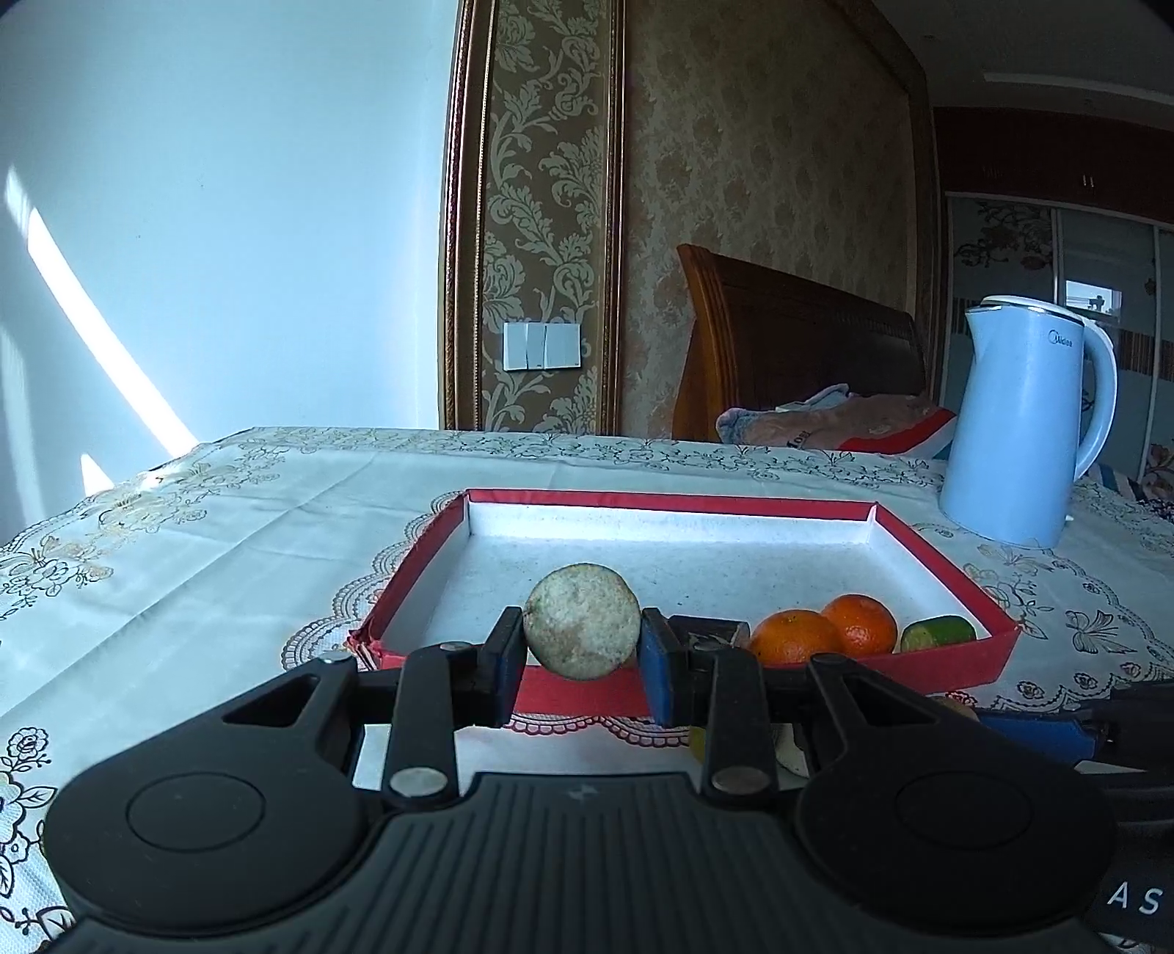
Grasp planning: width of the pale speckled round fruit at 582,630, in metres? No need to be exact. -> 0.03
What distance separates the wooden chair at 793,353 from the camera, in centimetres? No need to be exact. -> 150
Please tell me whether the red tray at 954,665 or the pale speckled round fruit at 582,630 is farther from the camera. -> red tray
